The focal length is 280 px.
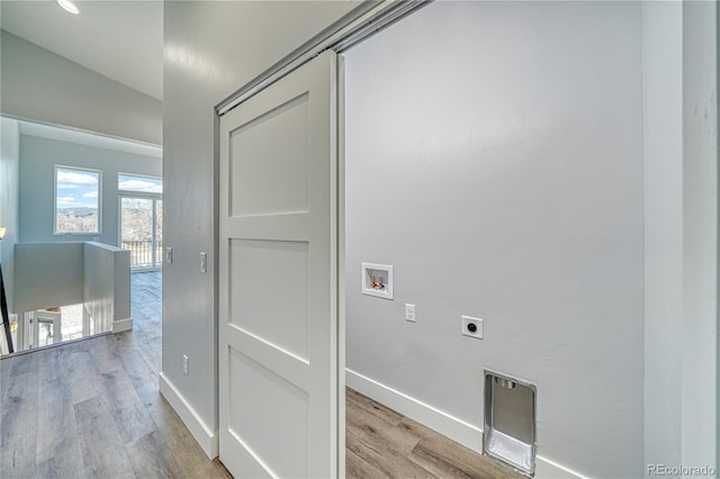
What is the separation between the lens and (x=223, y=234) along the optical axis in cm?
152

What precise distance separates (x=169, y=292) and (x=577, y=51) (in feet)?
9.52

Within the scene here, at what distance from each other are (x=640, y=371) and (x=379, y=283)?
4.78ft

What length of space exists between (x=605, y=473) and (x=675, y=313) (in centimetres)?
93

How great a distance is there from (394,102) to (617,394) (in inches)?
81.5

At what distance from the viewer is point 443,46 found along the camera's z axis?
1775mm

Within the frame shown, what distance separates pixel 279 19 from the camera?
1126 millimetres

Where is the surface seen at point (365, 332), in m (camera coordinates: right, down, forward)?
(0.04, 0.75, 2.26)

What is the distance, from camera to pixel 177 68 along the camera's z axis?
1.97 m

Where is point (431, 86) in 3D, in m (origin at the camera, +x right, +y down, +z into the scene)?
(0.47, -1.01, 1.84)

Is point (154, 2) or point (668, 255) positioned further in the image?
point (154, 2)

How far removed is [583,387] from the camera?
52.6 inches

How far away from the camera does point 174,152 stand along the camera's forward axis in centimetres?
202

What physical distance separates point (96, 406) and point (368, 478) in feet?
6.89

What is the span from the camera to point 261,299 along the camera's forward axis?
1.29 m

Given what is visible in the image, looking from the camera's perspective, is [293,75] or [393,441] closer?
[293,75]

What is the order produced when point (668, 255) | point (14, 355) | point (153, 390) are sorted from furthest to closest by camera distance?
point (14, 355)
point (153, 390)
point (668, 255)

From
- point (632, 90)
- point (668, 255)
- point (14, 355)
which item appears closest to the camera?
point (668, 255)

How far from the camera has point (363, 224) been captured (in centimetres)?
227

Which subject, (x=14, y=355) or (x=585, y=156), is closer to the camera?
(x=585, y=156)

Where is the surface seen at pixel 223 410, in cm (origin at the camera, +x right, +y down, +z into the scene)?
(-75, 94, 153)

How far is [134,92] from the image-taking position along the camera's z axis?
145 inches

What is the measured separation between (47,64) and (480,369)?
16.6 ft
